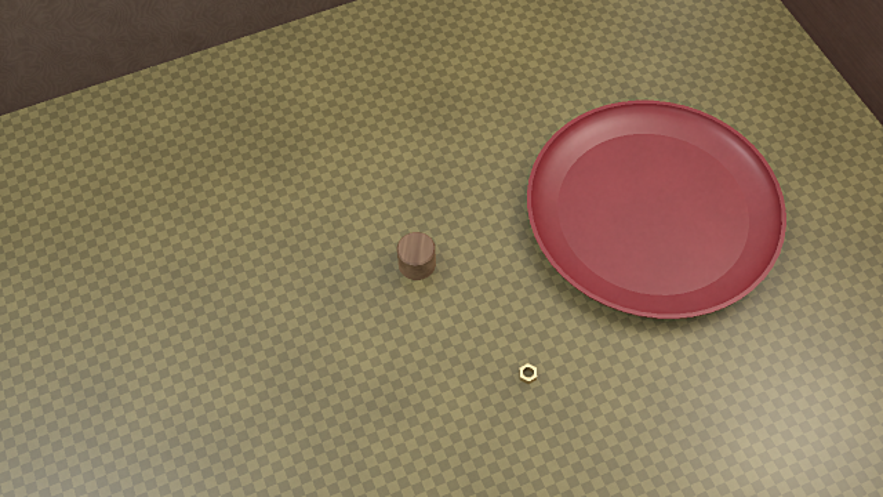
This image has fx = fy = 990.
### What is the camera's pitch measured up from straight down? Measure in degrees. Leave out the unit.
30

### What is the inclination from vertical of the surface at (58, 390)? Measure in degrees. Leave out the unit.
90

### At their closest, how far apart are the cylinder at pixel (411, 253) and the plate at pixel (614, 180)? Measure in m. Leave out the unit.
0.082

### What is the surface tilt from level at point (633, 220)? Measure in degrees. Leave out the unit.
0

